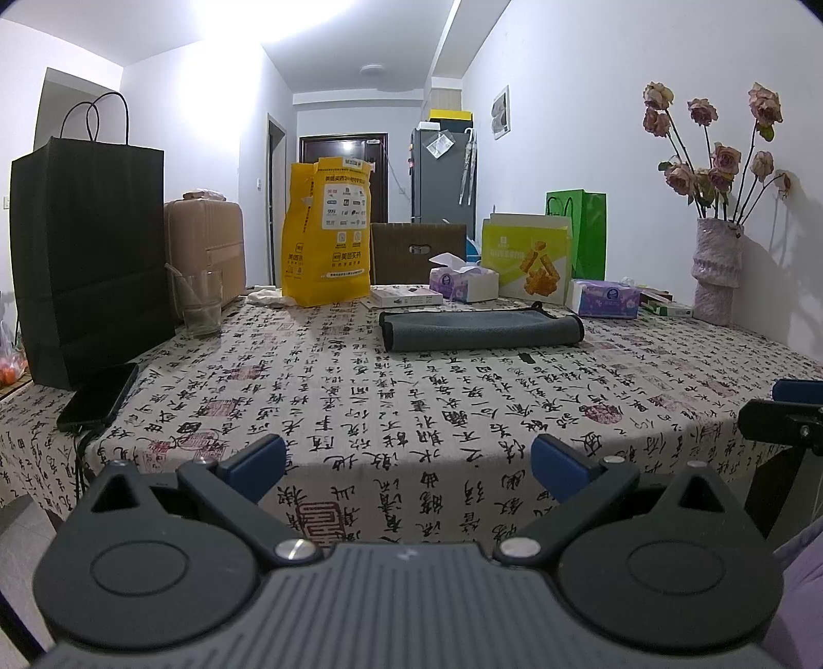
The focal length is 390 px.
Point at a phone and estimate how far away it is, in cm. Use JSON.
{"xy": [97, 404], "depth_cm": 30.9}
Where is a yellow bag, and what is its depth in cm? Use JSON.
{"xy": [326, 231], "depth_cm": 73.3}
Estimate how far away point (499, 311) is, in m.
0.693
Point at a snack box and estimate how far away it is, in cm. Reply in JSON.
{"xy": [526, 257], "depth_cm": 82.4}
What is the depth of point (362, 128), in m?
4.528
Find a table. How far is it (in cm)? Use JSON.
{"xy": [412, 411], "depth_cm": 34.9}
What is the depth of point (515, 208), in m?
2.359
